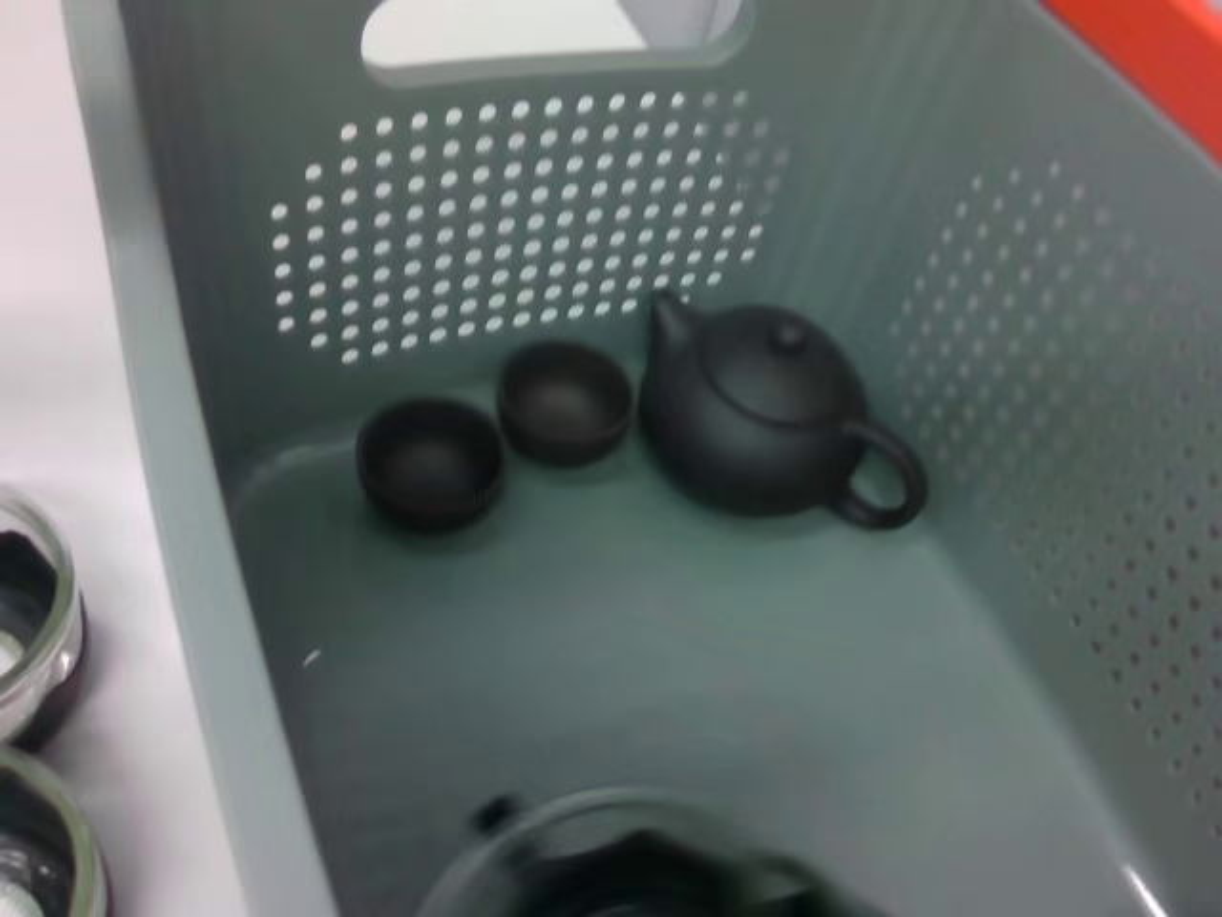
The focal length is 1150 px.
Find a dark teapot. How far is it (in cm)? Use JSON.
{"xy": [757, 425], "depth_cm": 39.7}
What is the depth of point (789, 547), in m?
0.42
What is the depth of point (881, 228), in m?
0.42
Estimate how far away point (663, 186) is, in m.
0.39
